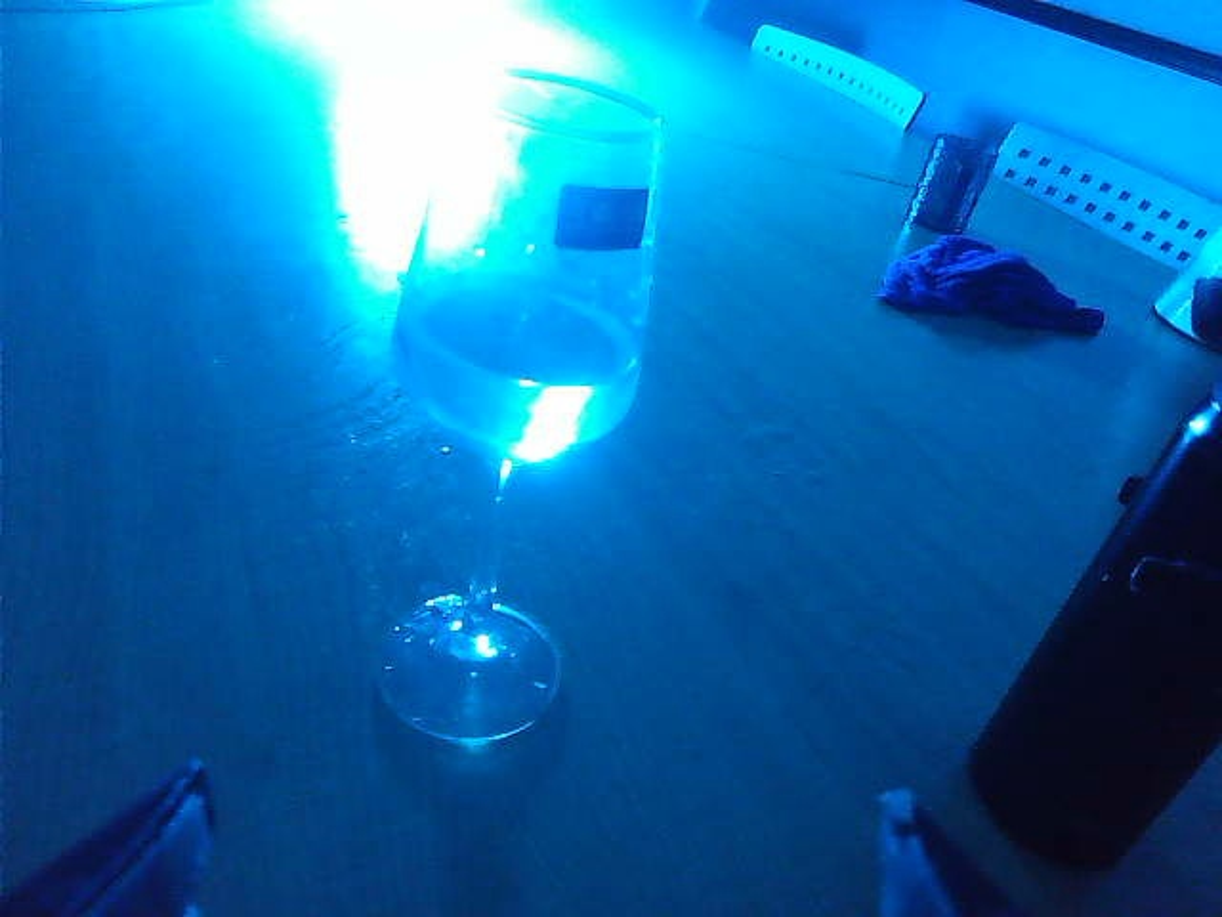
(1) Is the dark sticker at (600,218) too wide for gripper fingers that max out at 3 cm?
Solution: no
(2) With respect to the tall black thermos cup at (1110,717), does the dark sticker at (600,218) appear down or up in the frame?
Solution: up
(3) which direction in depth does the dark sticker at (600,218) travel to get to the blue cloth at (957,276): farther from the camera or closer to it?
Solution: farther
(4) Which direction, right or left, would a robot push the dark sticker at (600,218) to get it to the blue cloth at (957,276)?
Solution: right
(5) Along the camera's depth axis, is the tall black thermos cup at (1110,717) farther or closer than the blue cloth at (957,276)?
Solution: closer
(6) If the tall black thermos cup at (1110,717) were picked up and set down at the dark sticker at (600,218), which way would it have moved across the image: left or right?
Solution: left
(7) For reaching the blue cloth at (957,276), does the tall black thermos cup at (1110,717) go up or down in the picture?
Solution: up
